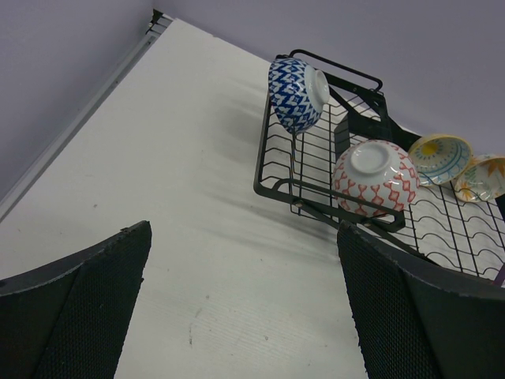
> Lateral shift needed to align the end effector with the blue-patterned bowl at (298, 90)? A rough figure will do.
Best guess: 7 cm right.
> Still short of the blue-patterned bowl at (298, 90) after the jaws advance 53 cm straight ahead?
No
